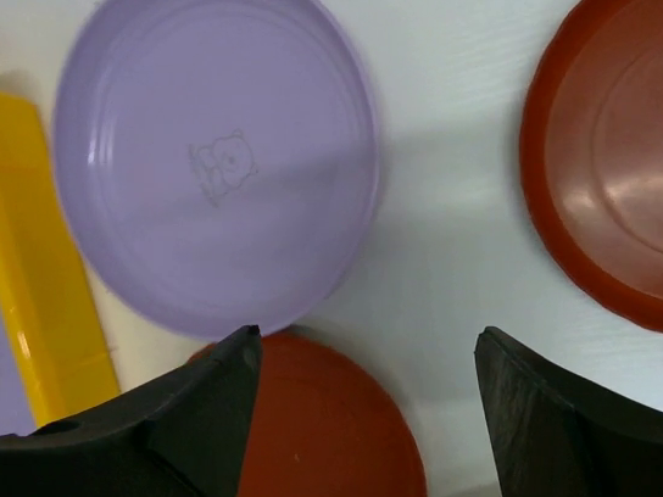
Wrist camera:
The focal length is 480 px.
Q: State whether the lilac plate at pixel (216, 151) lies to the right or left of the dark red plate at pixel (661, 165) as seen in the image.
A: Left
Q: If the gripper moves 300 mm forward, will its fingertips undershoot the lilac plate at pixel (216, 151)? (yes/no)
A: No
